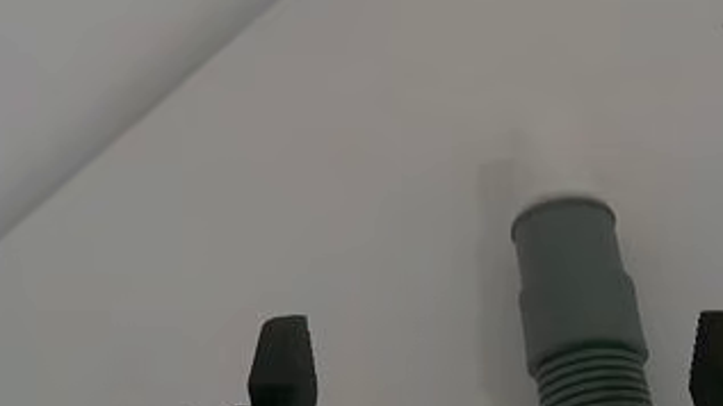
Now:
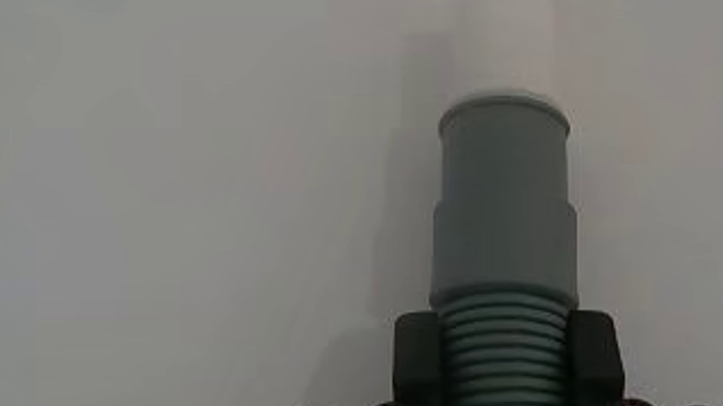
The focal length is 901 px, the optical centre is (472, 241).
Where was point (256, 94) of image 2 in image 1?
[365, 241]
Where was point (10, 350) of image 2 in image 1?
out of view
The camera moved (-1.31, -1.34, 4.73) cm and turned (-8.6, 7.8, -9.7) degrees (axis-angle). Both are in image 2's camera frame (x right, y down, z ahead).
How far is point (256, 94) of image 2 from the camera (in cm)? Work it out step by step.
Same point in image 1: (365, 241)
Lens distortion: small
Corrected for the turn = (365, 241) rotated by (8.6, -7.8, 9.7) degrees = (249, 74)
Disparity in y = 74 - 94 = -20 px
Pixels from centre = 74 - 241 = -167 px
Depth = (focal length * move down - pixels from centre * move ahead) / disparity = (901 * (-1.34) - (-167) * 4.73) / (-20) = (-1207.34 - (-789.91)) / (-20) = -417.43 / (-20) = 20.9 cm
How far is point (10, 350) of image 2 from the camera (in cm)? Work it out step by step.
Same point in image 1: out of view, so can't triangulate
Estimated depth ~ 18.8 cm
